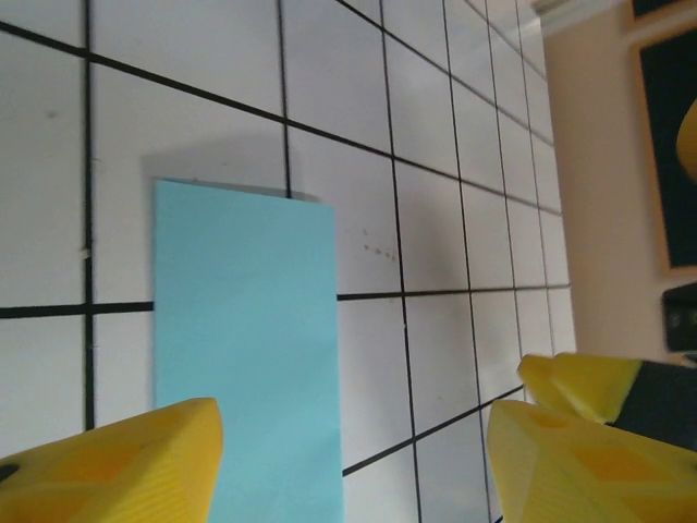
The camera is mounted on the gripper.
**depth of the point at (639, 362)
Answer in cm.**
It's roughly 20.0 cm from the lens.

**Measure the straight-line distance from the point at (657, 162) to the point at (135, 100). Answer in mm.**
The distance is about 650 mm.

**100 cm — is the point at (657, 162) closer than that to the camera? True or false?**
true

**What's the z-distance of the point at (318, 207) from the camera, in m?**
0.253 m from the camera.

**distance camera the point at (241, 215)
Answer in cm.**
About 21.3 cm from the camera.

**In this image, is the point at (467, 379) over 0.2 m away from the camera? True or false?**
true

